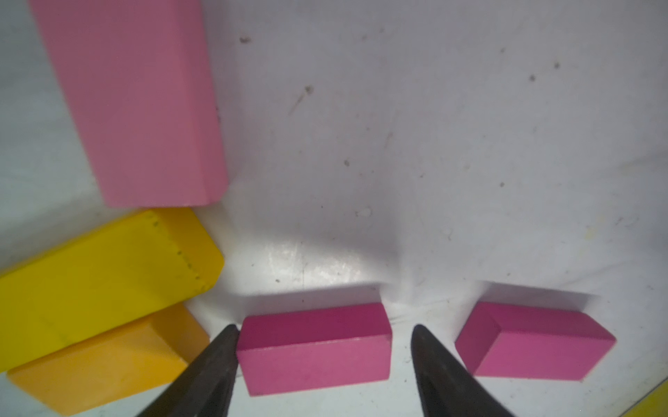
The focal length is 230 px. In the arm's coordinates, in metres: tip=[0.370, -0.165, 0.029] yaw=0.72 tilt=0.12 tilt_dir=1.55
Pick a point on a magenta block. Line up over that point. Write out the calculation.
Magenta block: at (313, 346)
Spot straight below the gripper: (328, 337)
Error right in the image ≈ -0.007 m
Error up in the image ≈ 0.003 m
Image right, in the arm's axes = (cos(yaw), sin(yaw)) = (cos(0.72), sin(0.72)) = (0.752, 0.659)
Image up, in the arm's axes = (-sin(yaw), cos(yaw)) = (-0.659, 0.752)
Move = error right × image right + error up × image up = -0.007 × (0.752, 0.659) + 0.003 × (-0.659, 0.752) = (-0.007, -0.002) m
Target = tip + move = (0.370, -0.165) + (-0.007, -0.002) = (0.363, -0.167) m
Length of the move = √((-0.007)² + (-0.002)²) = 0.007 m
Already lined up (within 0.02 m)? 0.007 < 0.02, so yes
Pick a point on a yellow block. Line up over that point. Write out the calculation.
Yellow block: at (101, 278)
Spot straight below the gripper: (328, 337)
Error right in the image ≈ -0.071 m
Error up in the image ≈ 0.036 m
Image right, in the arm's axes = (cos(yaw), sin(yaw)) = (cos(0.72), sin(0.72)) = (0.752, 0.659)
Image up, in the arm's axes = (-sin(yaw), cos(yaw)) = (-0.659, 0.752)
Move = error right × image right + error up × image up = -0.071 × (0.752, 0.659) + 0.036 × (-0.659, 0.752) = (-0.077, -0.020) m
Target = tip + move = (0.370, -0.165) + (-0.077, -0.020) = (0.293, -0.185) m
Length of the move = √((-0.077)² + (-0.020)²) = 0.080 m
Already lined up (within 0.02 m)? 0.080 ≥ 0.02, so no
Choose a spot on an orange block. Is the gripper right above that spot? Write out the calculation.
Orange block: at (108, 364)
Spot straight below the gripper: (328, 337)
Error right in the image ≈ -0.081 m
Error up in the image ≈ 0.000 m
Image right, in the arm's axes = (cos(yaw), sin(yaw)) = (cos(0.72), sin(0.72)) = (0.752, 0.659)
Image up, in the arm's axes = (-sin(yaw), cos(yaw)) = (-0.659, 0.752)
Move = error right × image right + error up × image up = -0.081 × (0.752, 0.659) + 0.000 × (-0.659, 0.752) = (-0.061, -0.053) m
Target = tip + move = (0.370, -0.165) + (-0.061, -0.053) = (0.309, -0.218) m
Length of the move = √((-0.061)² + (-0.053)²) = 0.081 m
Lined up (within 0.02 m)? 0.081 ≥ 0.02, so no
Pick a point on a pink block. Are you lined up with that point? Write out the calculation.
Pink block: at (138, 101)
Spot straight below the gripper: (328, 337)
Error right in the image ≈ -0.044 m
Error up in the image ≈ 0.083 m
Image right, in the arm's axes = (cos(yaw), sin(yaw)) = (cos(0.72), sin(0.72)) = (0.752, 0.659)
Image up, in the arm's axes = (-sin(yaw), cos(yaw)) = (-0.659, 0.752)
Move = error right × image right + error up × image up = -0.044 × (0.752, 0.659) + 0.083 × (-0.659, 0.752) = (-0.088, 0.033) m
Target = tip + move = (0.370, -0.165) + (-0.088, 0.033) = (0.282, -0.132) m
Length of the move = √((-0.088)² + 0.033²) = 0.094 m
Lined up (within 0.02 m)? 0.094 ≥ 0.02, so no
